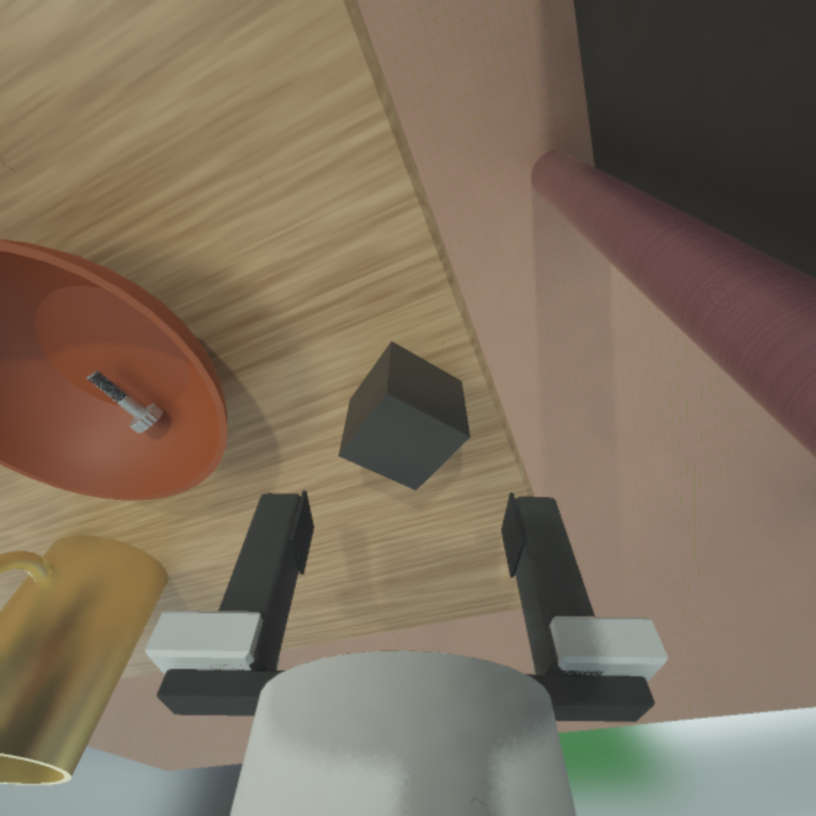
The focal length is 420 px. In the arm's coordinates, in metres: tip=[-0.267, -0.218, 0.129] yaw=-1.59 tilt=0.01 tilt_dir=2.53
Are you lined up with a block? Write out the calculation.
Block: pixel (405, 418)
Going straight down, the gripper lands at: (409, 445)
Gap right in the picture ≈ -0.002 m
Gap up in the picture ≈ 0.014 m
Picture right, in the arm's axes = (cos(yaw), sin(yaw)) = (cos(-1.59), sin(-1.59)) = (-0.019, -1.000)
Picture up, in the arm's axes = (-sin(yaw), cos(yaw)) = (1.000, -0.019)
Move = gap right × picture right + gap up × picture up = -0.002 × (-0.019, -1.000) + 0.014 × (1.000, -0.019) = (0.014, 0.002) m
Goal = tip + move = (-0.267, -0.218) + (0.014, 0.002) = (-0.253, -0.216) m
Length of the move = √(0.014² + 0.002²) = 0.014 m
Lined up (within 0.02 m)? 0.014 < 0.02, so yes
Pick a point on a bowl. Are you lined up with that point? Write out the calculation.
Bowl: pixel (73, 413)
Going straight down, the gripper lands at: (409, 445)
Gap right in the picture ≈ -0.157 m
Gap up in the picture ≈ -0.008 m, ignoring height (the point only appears above the landing spot because of the viewpoint)
Picture right, in the arm's axes = (cos(yaw), sin(yaw)) = (cos(-1.59), sin(-1.59)) = (-0.019, -1.000)
Picture up, in the arm's axes = (-sin(yaw), cos(yaw)) = (1.000, -0.019)
Move = gap right × picture right + gap up × picture up = -0.157 × (-0.019, -1.000) + (-0.008) × (1.000, -0.019) = (-0.005, 0.157) m
Goal = tip + move = (-0.267, -0.218) + (-0.005, 0.157) = (-0.272, -0.061) m
Length of the move = √((-0.005)² + 0.157²) = 0.157 m
Lined up (within 0.02 m)? 0.157 ≥ 0.02, so no
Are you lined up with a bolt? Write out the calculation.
Bolt: pixel (127, 402)
Going straight down, the gripper lands at: (409, 445)
Gap right in the picture ≈ -0.124 m
Gap up in the picture ≈ 0.002 m
Picture right, in the arm's axes = (cos(yaw), sin(yaw)) = (cos(-1.59), sin(-1.59)) = (-0.019, -1.000)
Picture up, in the arm's axes = (-sin(yaw), cos(yaw)) = (1.000, -0.019)
Move = gap right × picture right + gap up × picture up = -0.124 × (-0.019, -1.000) + 0.002 × (1.000, -0.019) = (0.004, 0.124) m
Goal = tip + move = (-0.267, -0.218) + (0.004, 0.124) = (-0.263, -0.094) m
Length of the move = √(0.004² + 0.124²) = 0.124 m
Lined up (within 0.02 m)? 0.124 ≥ 0.02, so no
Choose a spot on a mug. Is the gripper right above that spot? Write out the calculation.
Mug: pixel (67, 649)
Going straight down, the gripper lands at: (409, 445)
Gap right in the picture ≈ -0.187 m
Gap up in the picture ≈ -0.132 m
Picture right, in the arm's axes = (cos(yaw), sin(yaw)) = (cos(-1.59), sin(-1.59)) = (-0.019, -1.000)
Picture up, in the arm's axes = (-sin(yaw), cos(yaw)) = (1.000, -0.019)
Move = gap right × picture right + gap up × picture up = -0.187 × (-0.019, -1.000) + (-0.132) × (1.000, -0.019) = (-0.128, 0.190) m
Goal = tip + move = (-0.267, -0.218) + (-0.128, 0.190) = (-0.395, -0.028) m
Length of the move = √((-0.128)² + 0.190²) = 0.229 m
Lined up (within 0.02 m)? 0.229 ≥ 0.02, so no
